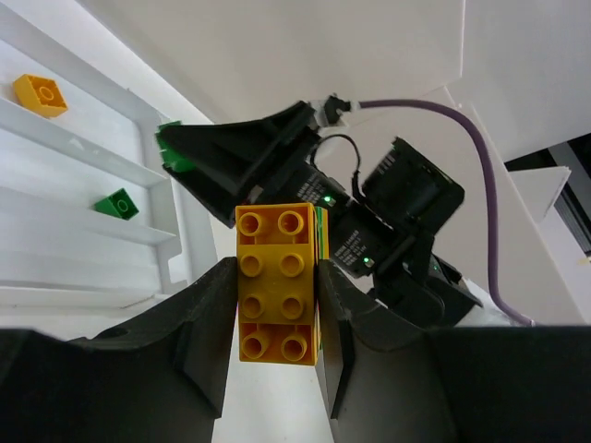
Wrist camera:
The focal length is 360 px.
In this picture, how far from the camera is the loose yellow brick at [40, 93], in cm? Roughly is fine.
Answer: About 33 centimeters from the camera.
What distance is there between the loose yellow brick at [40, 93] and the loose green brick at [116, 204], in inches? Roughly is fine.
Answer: That's roughly 5 inches.
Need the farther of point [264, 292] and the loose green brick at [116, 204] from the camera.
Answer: That's the loose green brick at [116, 204].
